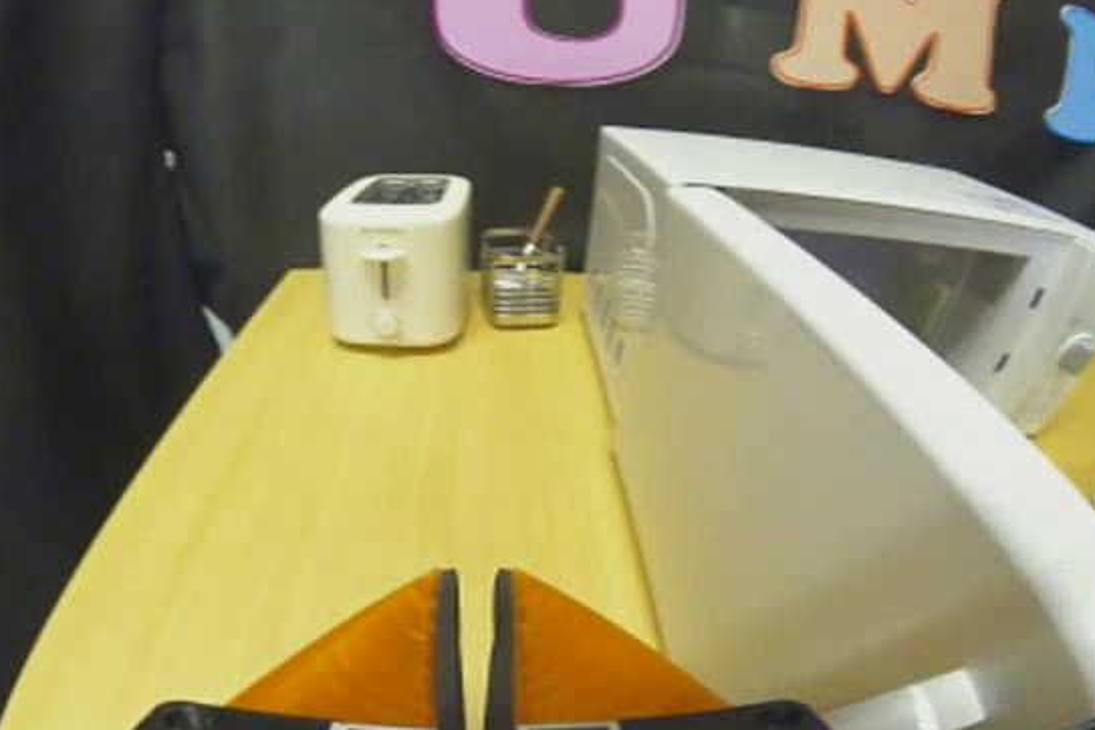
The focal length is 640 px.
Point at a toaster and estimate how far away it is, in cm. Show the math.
Location: (396, 259)
Edges: (321, 262), (466, 262)
Apparent size = 466 − 321 = 145 px
Real size ≈ 12.9 cm
Depth = focal length × real size / apparent size = 640 × 12.9 / 145 = 56.9 cm
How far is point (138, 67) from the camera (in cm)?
58.8
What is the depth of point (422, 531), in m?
0.386
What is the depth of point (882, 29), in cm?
56.4
